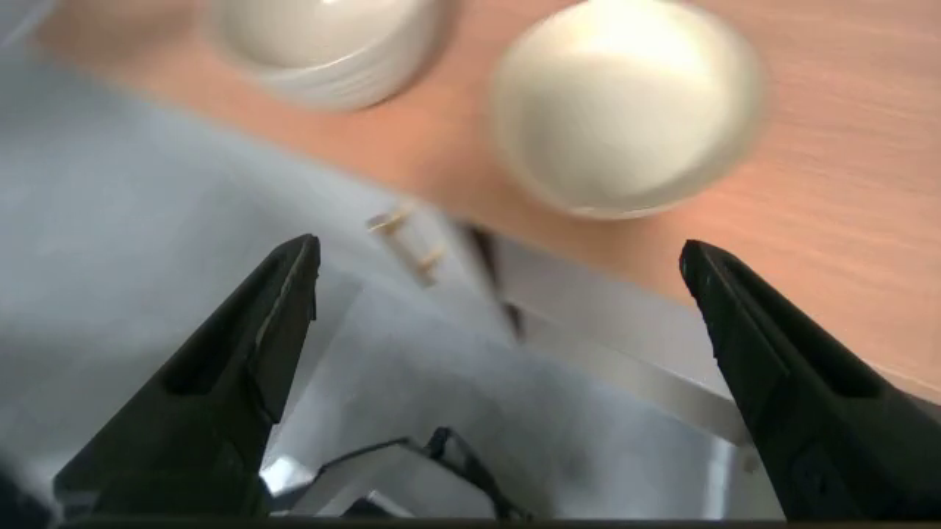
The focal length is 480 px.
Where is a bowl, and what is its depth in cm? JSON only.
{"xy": [628, 88], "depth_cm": 26.9}
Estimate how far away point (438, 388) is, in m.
1.00
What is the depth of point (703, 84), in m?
0.26
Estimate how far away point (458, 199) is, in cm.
26.7
